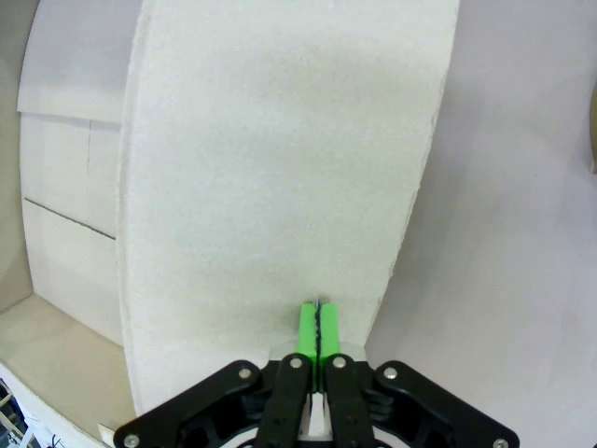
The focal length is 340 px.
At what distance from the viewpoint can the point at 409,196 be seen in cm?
12.7

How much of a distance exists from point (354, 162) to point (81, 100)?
23.9 cm

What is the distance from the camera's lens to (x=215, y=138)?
0.110m

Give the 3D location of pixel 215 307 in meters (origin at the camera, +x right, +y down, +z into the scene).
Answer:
(-0.035, 0.032, 0.136)

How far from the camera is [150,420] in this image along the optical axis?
7.5cm

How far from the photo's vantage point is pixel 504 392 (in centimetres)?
21.9

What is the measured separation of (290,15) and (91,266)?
27.8 centimetres

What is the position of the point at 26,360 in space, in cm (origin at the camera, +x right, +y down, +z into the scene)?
(-27.0, 12.8, 23.1)

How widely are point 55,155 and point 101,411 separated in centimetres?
23.2

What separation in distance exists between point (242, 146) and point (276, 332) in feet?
0.269

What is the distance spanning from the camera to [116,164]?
0.230 meters

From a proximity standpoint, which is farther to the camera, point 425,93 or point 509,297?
point 509,297

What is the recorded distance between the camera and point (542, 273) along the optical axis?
18.5 centimetres

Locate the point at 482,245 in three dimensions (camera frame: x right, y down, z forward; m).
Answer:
(0.117, 0.008, 0.191)

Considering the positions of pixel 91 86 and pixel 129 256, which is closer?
pixel 129 256

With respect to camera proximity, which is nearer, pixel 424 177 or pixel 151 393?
pixel 151 393

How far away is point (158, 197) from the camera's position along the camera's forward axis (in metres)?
0.115

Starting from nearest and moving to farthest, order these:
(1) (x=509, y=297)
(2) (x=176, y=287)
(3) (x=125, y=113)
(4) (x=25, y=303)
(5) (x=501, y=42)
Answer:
(3) (x=125, y=113) → (2) (x=176, y=287) → (5) (x=501, y=42) → (1) (x=509, y=297) → (4) (x=25, y=303)

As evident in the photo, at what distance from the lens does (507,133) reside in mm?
167

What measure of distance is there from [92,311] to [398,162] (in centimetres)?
31.8

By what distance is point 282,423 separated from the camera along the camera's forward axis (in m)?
0.075

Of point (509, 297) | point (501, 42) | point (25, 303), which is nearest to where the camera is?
point (501, 42)

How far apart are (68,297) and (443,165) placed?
1.208 feet
